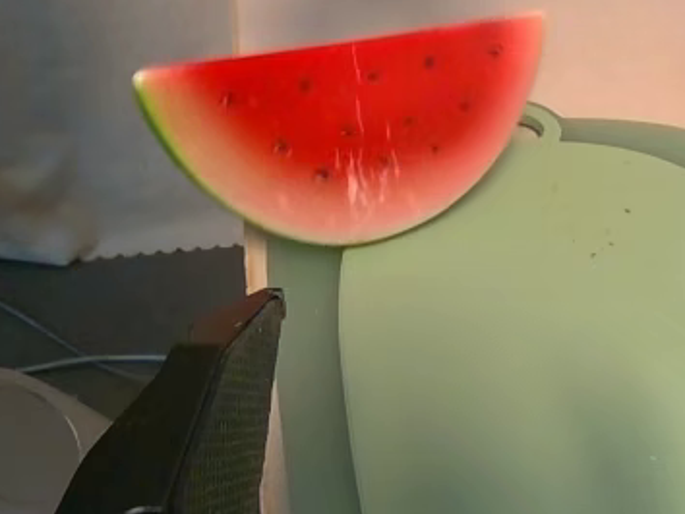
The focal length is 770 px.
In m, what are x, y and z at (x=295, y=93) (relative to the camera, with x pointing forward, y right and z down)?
(0.246, -0.014, -0.052)

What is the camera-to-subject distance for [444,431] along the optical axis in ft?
0.703

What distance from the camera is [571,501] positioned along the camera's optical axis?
0.198 metres

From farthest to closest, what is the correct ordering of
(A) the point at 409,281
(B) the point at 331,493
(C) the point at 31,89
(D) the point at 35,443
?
1. (C) the point at 31,89
2. (D) the point at 35,443
3. (A) the point at 409,281
4. (B) the point at 331,493

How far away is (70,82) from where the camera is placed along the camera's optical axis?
3.799 feet

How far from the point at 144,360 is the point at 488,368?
1044 millimetres

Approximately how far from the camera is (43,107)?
117.8cm

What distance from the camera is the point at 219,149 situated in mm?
246

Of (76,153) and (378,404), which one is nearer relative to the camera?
(378,404)

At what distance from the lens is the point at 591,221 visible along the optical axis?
0.283 meters

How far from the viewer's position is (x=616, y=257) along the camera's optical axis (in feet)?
0.881

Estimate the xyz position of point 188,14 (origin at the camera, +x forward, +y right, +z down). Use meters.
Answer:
(1.112, -0.214, -0.342)

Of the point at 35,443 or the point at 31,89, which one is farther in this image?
the point at 31,89

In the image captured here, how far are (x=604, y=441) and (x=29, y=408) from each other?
27.0 cm

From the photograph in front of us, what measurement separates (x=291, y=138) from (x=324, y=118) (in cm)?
1.2

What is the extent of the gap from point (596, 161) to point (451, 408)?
14.6cm

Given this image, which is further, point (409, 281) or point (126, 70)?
point (126, 70)

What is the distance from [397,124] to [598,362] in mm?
101

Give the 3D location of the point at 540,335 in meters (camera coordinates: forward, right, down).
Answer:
(0.241, 0.064, 0.025)

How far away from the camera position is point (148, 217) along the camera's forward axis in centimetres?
133.6

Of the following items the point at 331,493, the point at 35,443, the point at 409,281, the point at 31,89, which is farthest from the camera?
the point at 31,89

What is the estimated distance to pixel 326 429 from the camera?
0.215 m

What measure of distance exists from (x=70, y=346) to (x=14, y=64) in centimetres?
41.9
